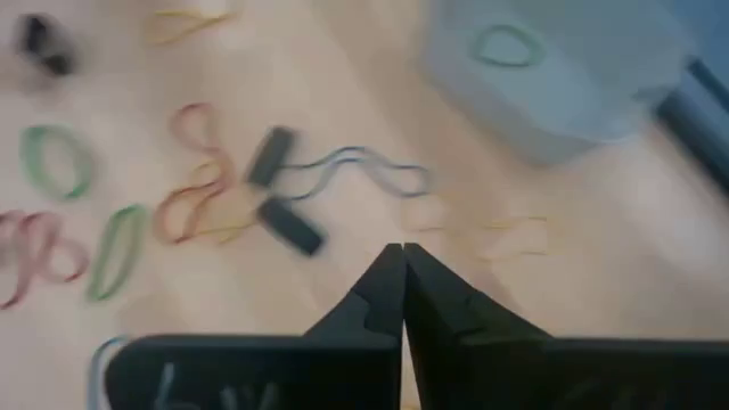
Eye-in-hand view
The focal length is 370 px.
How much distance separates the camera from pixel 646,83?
31.6 centimetres
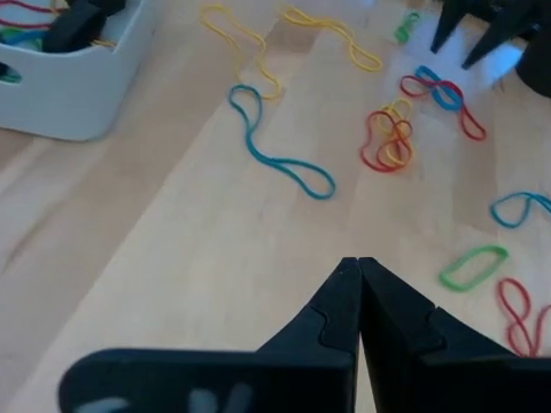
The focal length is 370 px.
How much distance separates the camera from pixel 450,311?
27.2 centimetres
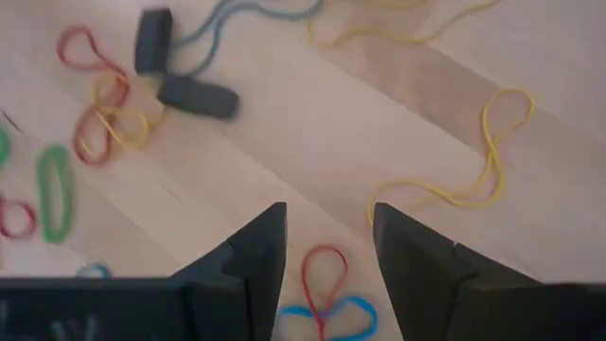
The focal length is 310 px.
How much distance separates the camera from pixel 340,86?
22.7 centimetres
